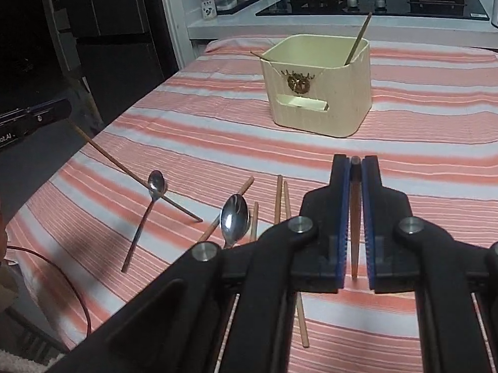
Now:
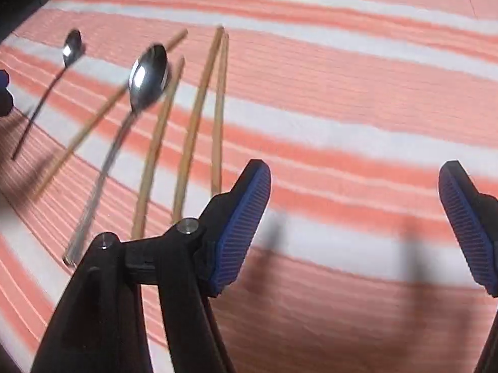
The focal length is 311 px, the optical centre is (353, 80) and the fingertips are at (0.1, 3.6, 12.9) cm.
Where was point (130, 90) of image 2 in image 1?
[221, 228]
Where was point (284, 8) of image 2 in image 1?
[323, 155]
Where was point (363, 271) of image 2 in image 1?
[390, 333]
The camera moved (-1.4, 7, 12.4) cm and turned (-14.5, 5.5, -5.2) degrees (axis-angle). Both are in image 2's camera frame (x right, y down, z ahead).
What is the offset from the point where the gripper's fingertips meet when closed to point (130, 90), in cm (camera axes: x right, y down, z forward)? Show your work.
Same point in image 1: (221, 228)
Lens distortion: too large to triangulate
Estimated depth ≈ 21.3 cm
Right of the camera ≈ -18.7 cm
Down from the camera ≈ 0.8 cm
From the fingertips = (right, down, depth) - fingertips = (-18.7, 0.8, 21.3) - (0.1, 3.6, 12.9) = (-18.8, -2.8, 8.4) cm
Between the fingers? no
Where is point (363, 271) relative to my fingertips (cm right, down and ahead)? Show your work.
Same point in image 1: (390, 333)
Lens distortion: too large to triangulate
Estimated depth ≈ 14.5 cm
Right of the camera ≈ 0.6 cm
Down from the camera ≈ 10.3 cm
From the fingertips = (right, down, depth) - fingertips = (0.6, 10.3, 14.5) - (0.1, 3.6, 12.9) = (0.5, 6.7, 1.6) cm
Between the fingers? no
